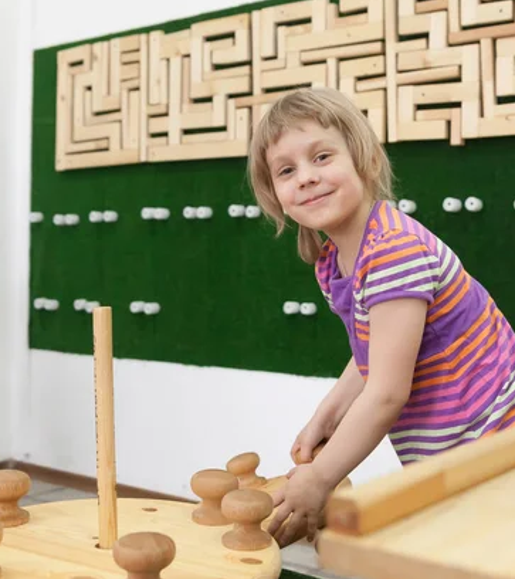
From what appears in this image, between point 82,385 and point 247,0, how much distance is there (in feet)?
4.55

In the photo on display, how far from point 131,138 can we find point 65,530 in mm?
2135

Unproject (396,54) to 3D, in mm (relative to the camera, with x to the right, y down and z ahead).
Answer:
(365, -615, 2375)

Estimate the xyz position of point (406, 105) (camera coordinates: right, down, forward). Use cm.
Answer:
(39, -48, 235)

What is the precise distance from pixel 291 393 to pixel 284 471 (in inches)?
9.2

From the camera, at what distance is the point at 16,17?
335 cm

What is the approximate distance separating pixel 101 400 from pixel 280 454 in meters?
1.78

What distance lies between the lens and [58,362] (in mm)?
3210

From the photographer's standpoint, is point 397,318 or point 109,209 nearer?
point 397,318

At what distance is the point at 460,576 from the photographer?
1.27ft

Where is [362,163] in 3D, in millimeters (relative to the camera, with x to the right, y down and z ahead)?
(145, -173, 1244)

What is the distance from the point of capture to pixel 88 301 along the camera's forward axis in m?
3.11

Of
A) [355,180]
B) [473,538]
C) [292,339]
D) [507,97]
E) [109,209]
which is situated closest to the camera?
[473,538]

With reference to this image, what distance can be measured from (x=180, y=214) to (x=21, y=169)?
80 centimetres

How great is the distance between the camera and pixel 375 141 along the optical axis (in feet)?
4.26

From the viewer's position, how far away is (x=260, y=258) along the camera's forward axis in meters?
2.69

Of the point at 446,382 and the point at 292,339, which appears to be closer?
the point at 446,382

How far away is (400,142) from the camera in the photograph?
7.83 feet

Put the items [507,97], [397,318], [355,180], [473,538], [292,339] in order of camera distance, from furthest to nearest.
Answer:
1. [292,339]
2. [507,97]
3. [355,180]
4. [397,318]
5. [473,538]

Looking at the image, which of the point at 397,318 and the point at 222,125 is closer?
the point at 397,318

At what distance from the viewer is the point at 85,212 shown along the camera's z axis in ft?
10.3

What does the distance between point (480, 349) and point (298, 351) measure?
4.69ft

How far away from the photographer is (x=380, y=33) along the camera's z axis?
2405 mm
